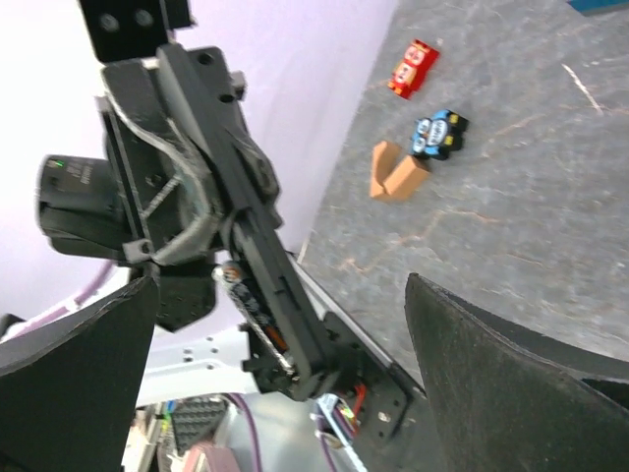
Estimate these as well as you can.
(1) What's the distance to point (x=69, y=40) from the camera position? A rough figure will do. Write numbers in words.
Solution: Fifty-five centimetres.
(2) Determine whether point (x=542, y=117) is positioned at a distance of less than 31 centimetres from the camera. Write 1 for yes and 0 for no.
Solution: 0
(3) Need the farther of point (x=541, y=347) and point (x=227, y=244) from the camera.
Solution: Point (x=227, y=244).
(4) hey which is further back, point (x=543, y=23) or point (x=75, y=158)
Solution: Point (x=543, y=23).
(5) Camera distance of point (x=549, y=363)? A rough figure will do. Write numbers in words.
Solution: Eight centimetres.
(6) How far is point (x=541, y=347) located from point (x=69, y=40)? A rough figure will do. Write numbers in words.
Solution: Sixty-seven centimetres.
(7) Say how far point (x=542, y=117) is from point (x=549, y=363). A rough figure will do. Write numbers in words.
Solution: Thirty-nine centimetres.
